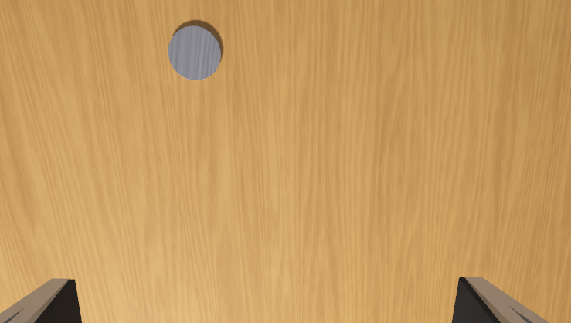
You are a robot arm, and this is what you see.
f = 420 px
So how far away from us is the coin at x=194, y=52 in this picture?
19.7 centimeters.
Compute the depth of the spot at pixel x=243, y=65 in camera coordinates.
20.1 centimeters.
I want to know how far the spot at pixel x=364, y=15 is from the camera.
19.6 centimeters.
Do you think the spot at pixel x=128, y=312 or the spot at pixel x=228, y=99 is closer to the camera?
The spot at pixel x=228, y=99.
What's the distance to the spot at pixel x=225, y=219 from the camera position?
22.4 centimeters.
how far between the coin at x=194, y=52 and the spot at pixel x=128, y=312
15.3 centimeters.
